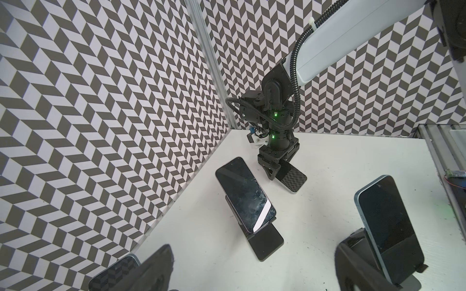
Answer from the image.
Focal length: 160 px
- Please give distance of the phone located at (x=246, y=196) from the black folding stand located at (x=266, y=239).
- 120 mm
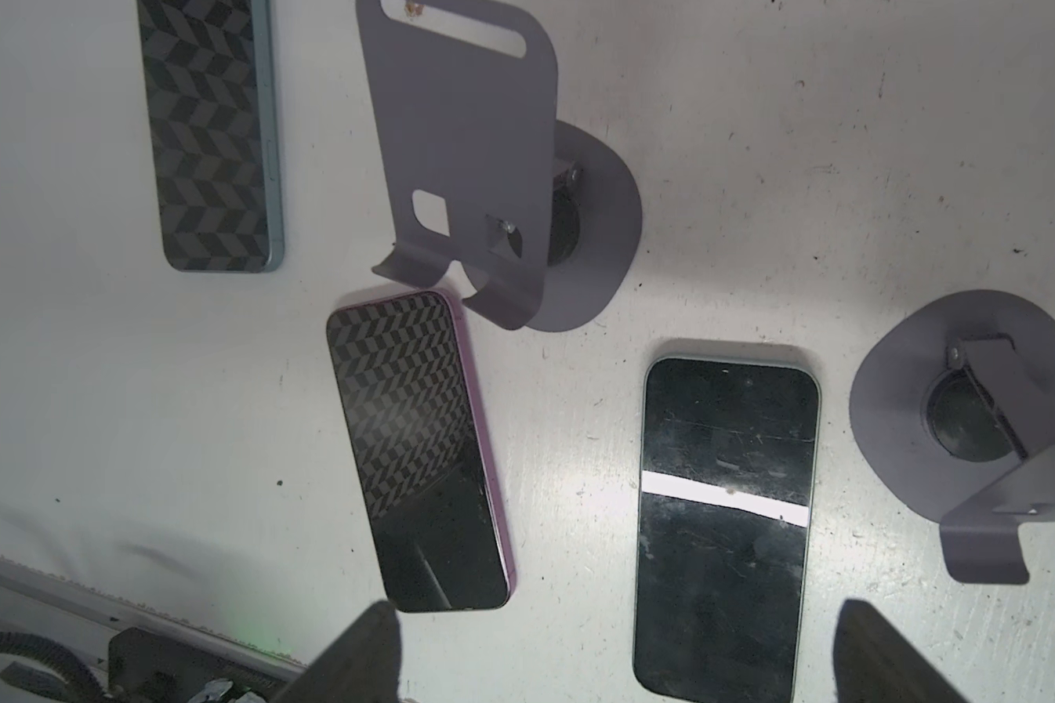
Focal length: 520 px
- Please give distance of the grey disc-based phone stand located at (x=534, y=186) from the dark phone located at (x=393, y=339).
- 132 mm
